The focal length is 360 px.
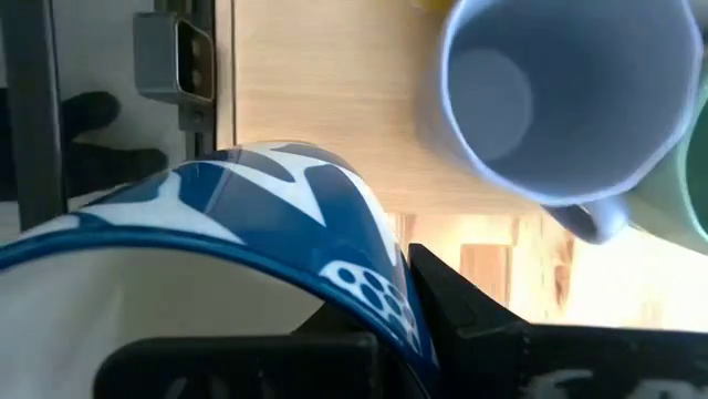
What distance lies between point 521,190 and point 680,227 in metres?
0.064

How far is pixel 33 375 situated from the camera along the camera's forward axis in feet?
0.279

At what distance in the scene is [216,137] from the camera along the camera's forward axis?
255 mm

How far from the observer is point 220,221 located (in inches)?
2.41

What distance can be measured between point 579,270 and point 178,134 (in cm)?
31.8

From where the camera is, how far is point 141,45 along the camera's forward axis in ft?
0.654

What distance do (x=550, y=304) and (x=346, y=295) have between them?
0.278 m

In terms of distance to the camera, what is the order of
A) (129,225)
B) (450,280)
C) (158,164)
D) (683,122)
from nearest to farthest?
1. (129,225)
2. (450,280)
3. (683,122)
4. (158,164)

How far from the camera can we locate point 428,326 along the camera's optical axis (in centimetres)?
7.2

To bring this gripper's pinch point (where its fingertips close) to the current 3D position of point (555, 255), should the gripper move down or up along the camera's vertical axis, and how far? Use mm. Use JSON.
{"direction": "down", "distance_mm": 25}

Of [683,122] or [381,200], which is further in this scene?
[381,200]

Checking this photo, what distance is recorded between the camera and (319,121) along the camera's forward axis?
21.6cm

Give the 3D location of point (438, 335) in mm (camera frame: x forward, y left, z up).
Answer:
(66, -14, -25)

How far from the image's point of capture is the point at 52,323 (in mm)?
86

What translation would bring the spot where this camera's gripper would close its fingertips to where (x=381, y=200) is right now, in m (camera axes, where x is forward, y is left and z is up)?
(0.114, -0.002, 0.018)

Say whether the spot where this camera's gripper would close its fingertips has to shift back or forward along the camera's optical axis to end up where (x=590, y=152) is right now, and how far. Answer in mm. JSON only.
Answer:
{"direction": "forward", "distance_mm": 42}

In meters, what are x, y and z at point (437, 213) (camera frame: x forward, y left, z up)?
(0.226, -0.048, -0.009)

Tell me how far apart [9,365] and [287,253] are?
7.6 cm

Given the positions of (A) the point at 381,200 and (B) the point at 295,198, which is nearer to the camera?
(B) the point at 295,198

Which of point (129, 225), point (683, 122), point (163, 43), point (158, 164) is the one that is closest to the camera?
point (129, 225)

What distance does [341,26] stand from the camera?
0.686ft

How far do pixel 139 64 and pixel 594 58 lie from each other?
23.3 centimetres

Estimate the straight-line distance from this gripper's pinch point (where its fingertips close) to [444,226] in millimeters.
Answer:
171

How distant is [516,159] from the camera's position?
0.206 meters

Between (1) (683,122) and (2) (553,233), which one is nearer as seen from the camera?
(1) (683,122)

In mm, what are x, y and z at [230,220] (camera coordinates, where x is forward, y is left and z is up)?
(63, 23, -4)

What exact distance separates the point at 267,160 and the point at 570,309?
11.04 inches
